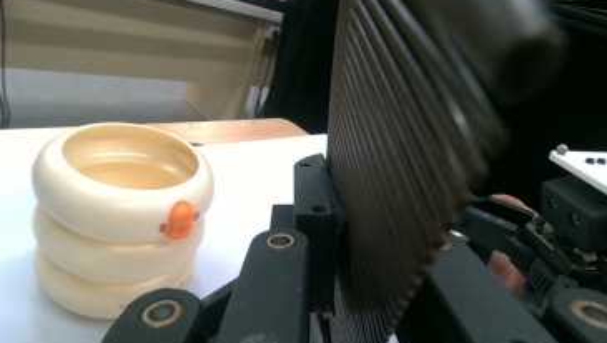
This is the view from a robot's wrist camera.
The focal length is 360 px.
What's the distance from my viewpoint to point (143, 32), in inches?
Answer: 56.4 inches from the camera.
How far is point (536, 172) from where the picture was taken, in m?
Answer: Point (536, 172) sits about 1.024 meters away.
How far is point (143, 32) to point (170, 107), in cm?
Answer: Around 72.2 centimeters.
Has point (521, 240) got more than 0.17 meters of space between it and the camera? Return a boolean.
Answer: True
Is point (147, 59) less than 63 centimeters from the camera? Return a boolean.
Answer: False
